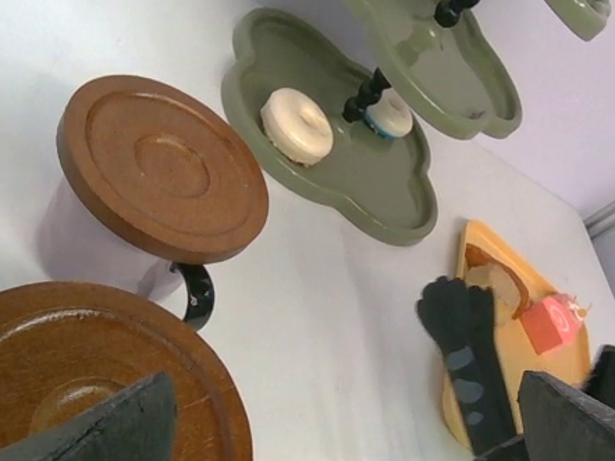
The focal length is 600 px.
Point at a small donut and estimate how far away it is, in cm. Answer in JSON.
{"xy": [299, 133], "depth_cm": 50.9}
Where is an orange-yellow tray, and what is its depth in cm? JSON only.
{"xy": [487, 251], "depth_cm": 69.8}
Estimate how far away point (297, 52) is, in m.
0.63
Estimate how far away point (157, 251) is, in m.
0.28
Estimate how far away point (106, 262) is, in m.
0.31
